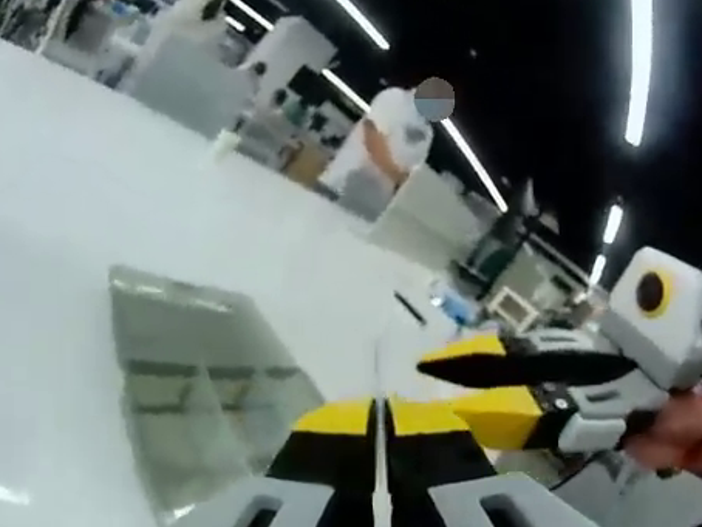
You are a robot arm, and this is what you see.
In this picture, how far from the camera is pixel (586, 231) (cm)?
Estimated at 448.0 cm.
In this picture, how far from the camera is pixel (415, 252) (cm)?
Estimated at 149.4 cm.
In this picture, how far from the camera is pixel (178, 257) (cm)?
Estimated at 37.8 cm.
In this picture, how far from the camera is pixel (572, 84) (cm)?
Estimated at 245.7 cm.
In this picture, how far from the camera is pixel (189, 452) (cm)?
Estimated at 18.5 cm.
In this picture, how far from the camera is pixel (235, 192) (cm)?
Estimated at 72.8 cm.
